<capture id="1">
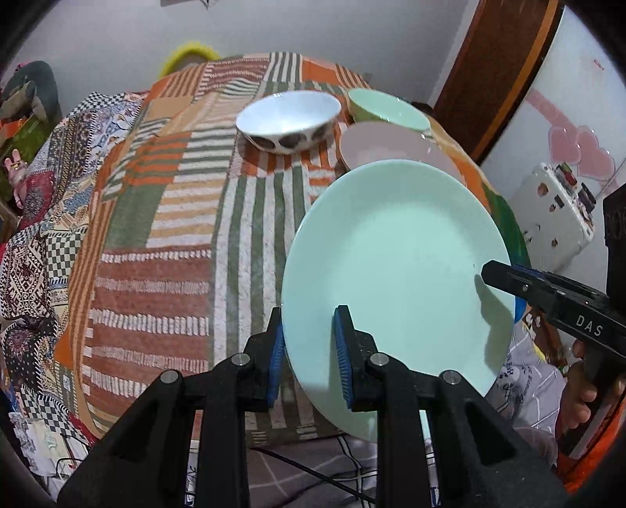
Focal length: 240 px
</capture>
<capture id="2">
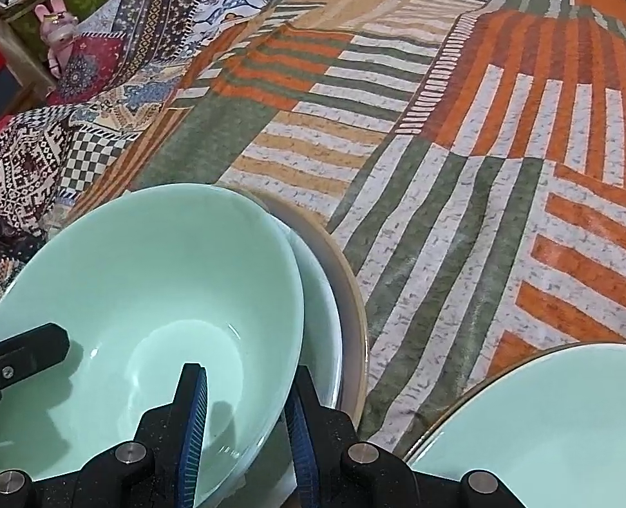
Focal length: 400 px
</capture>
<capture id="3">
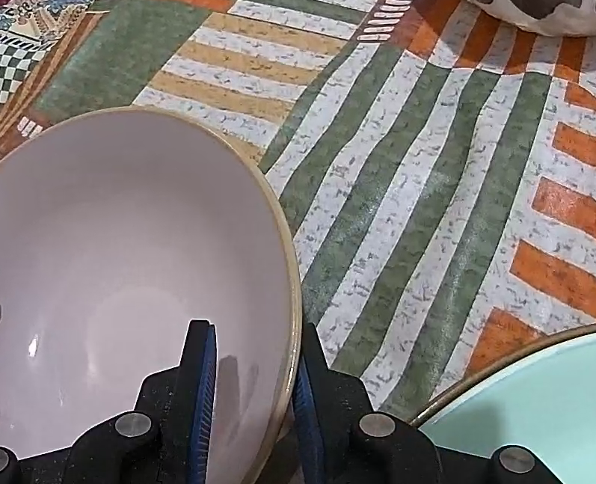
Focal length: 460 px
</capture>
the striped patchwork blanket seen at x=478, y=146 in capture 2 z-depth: 22 cm.
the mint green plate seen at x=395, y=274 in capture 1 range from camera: 14 cm.
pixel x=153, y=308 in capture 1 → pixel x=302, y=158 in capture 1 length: 24 cm.
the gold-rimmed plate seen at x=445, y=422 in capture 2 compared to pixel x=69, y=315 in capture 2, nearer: The gold-rimmed plate seen at x=445, y=422 in capture 2.
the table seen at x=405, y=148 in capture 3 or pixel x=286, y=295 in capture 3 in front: Pixel x=286, y=295 in capture 3.
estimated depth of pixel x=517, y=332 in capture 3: 13 cm.
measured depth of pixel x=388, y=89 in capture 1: 165 cm.
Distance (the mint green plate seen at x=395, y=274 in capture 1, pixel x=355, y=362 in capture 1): 8 cm.
